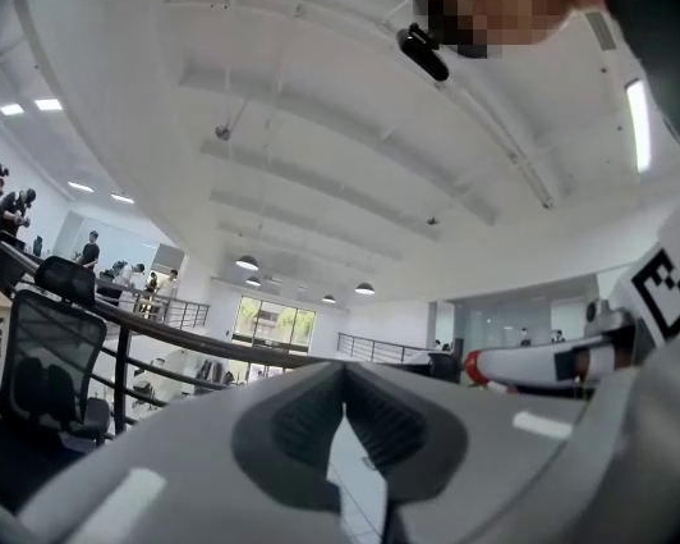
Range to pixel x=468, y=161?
~2.25 m

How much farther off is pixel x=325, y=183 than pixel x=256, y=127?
~1.13 m

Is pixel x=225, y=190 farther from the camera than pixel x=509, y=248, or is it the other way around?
Pixel x=225, y=190

